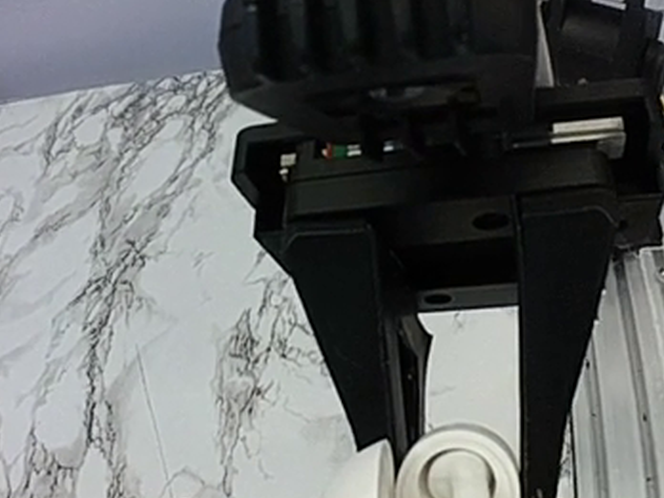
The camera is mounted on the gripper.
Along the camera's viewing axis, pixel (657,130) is 12.9 centimeters out.
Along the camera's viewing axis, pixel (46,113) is 67.7 centimeters out.
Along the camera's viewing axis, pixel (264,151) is 15.1 centimeters out.
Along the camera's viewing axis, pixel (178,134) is 59.7 centimeters out.
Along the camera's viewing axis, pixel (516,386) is 37.0 centimeters out.
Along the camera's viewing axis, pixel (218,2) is 65.3 centimeters out.
